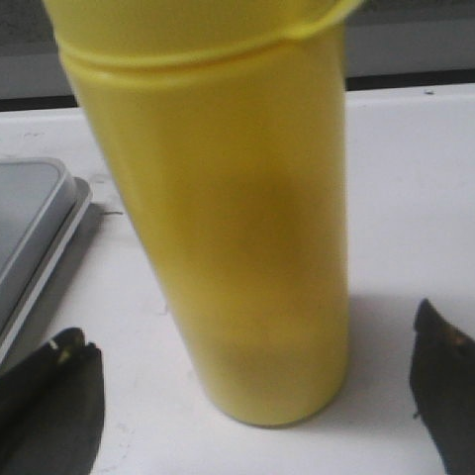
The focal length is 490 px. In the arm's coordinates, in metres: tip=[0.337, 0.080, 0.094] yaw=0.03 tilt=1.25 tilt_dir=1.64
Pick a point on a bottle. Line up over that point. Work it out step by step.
Bottle: at (228, 219)
Where the gripper would land: below the picture
Offset right in the picture ≈ 0.000 m
Offset up in the picture ≈ 0.017 m
Picture right, in the arm's axes = (cos(yaw), sin(yaw)) = (cos(0.03), sin(0.03)) = (1.000, 0.030)
Picture up, in the arm's axes = (-sin(yaw), cos(yaw)) = (-0.030, 1.000)
Move = offset right × picture right + offset up × picture up = 0.000 × (1.000, 0.030) + 0.017 × (-0.030, 1.000) = (-0.001, 0.017) m
Target = tip + move = (0.337, 0.080) + (-0.001, 0.017) = (0.336, 0.097) m
Length of the move = √((-0.001)² + 0.017²) = 0.017 m
Lined up before the move (within 0.02 m)? 0.017 < 0.02, so yes
